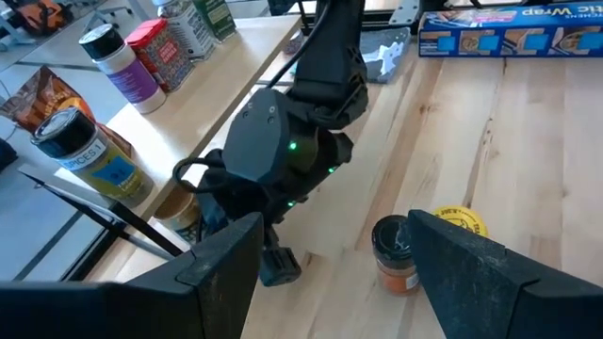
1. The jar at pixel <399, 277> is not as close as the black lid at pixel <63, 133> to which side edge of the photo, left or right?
left
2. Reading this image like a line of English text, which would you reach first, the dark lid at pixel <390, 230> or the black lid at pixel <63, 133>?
the black lid
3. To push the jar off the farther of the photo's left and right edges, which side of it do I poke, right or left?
right
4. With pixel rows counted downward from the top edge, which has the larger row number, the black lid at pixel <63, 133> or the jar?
the jar
